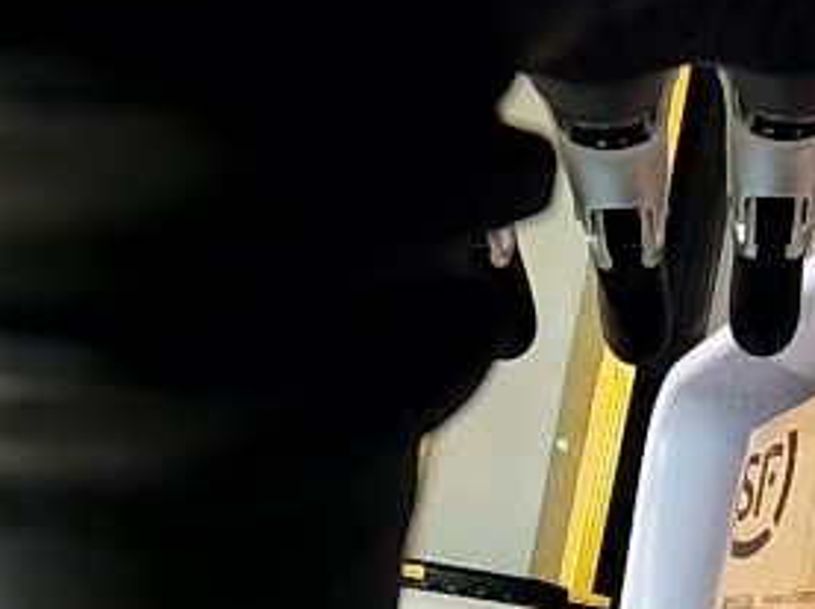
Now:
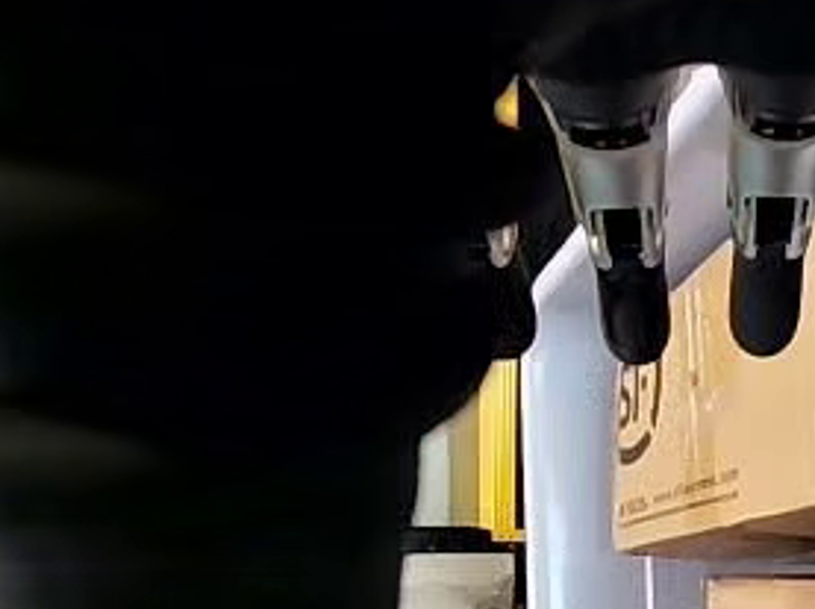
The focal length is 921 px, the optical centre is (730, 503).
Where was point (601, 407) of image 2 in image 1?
[722, 497]
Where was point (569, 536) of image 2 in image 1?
out of view
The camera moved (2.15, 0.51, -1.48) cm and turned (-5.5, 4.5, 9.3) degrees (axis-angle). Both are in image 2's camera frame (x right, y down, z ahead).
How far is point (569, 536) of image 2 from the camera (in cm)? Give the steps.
Match in image 1: out of view, so can't triangulate
Depth ≈ 51.1 cm
